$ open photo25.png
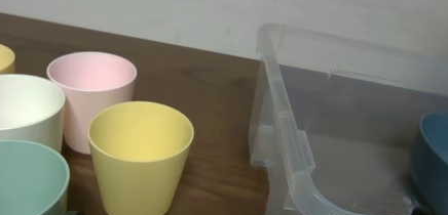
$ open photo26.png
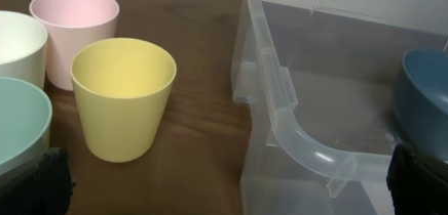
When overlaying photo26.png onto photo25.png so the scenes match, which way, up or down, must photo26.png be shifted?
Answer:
down
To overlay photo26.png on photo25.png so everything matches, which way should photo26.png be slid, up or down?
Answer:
down
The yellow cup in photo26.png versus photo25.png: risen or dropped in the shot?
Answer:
risen
